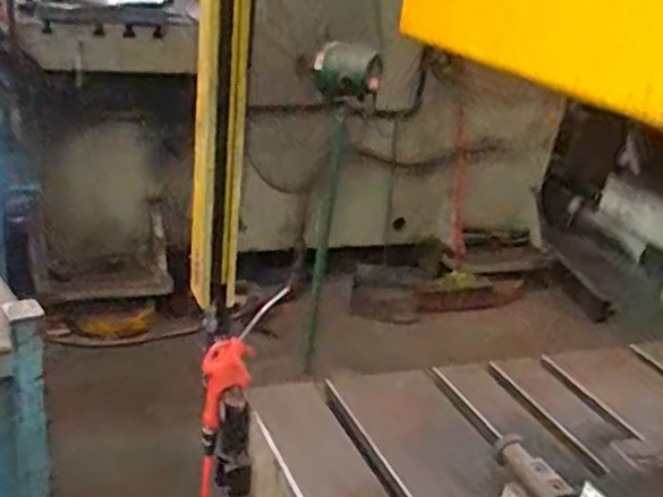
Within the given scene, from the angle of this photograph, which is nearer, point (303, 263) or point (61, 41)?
point (61, 41)

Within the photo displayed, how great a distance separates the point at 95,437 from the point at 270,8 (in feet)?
4.869

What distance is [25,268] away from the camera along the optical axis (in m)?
2.349

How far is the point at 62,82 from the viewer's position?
2.046m

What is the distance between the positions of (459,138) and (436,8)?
2.135 metres

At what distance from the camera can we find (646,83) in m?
0.525

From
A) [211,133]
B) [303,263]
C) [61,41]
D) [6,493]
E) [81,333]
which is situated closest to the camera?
[211,133]

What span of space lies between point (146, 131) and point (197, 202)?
4.827 ft

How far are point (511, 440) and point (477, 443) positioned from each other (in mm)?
146

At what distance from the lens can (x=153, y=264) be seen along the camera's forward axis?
2.493m

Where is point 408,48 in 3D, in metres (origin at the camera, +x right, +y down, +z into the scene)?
(0.215, -0.577, 2.373)

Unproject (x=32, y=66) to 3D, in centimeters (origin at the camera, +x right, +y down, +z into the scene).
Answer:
(-78.1, -46.7, 196.7)

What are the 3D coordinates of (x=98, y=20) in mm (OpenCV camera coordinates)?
(-636, -604, 2078)

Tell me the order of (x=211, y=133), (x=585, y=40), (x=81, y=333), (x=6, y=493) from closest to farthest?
(x=585, y=40) → (x=211, y=133) → (x=6, y=493) → (x=81, y=333)

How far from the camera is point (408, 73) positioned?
2495 mm

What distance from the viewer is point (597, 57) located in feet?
1.879

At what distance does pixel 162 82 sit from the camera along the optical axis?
229.7 centimetres

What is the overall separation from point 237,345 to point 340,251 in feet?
6.125

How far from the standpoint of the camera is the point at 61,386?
2416mm

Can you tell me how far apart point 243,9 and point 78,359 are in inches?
72.18

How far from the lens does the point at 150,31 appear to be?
2.194 meters

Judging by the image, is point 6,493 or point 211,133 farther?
point 6,493

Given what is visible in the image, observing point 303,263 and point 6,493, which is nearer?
point 6,493
